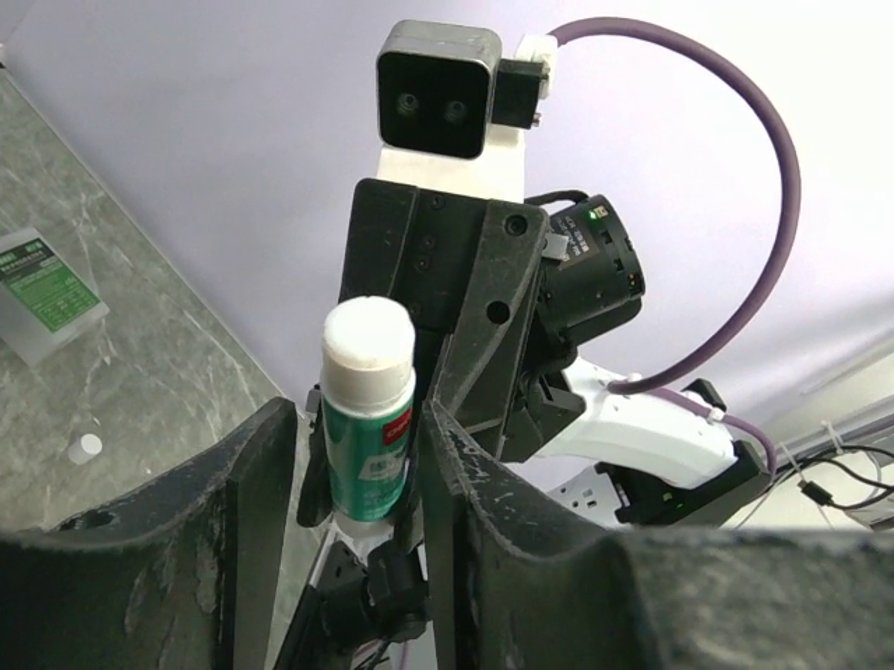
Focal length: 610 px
What lateral offset do the fingertips have to make up to be aligned with the glue stick at (368, 342)?
Answer: Right by 0.4 centimeters.
